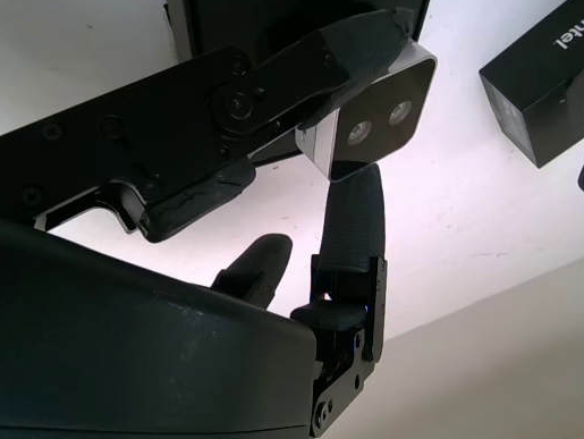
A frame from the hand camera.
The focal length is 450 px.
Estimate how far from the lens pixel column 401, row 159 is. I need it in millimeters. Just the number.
305
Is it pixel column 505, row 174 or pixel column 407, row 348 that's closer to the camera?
pixel column 505, row 174
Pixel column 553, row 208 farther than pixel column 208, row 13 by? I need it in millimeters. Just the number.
396
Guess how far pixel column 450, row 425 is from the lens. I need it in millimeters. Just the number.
951
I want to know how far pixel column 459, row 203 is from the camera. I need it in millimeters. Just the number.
402
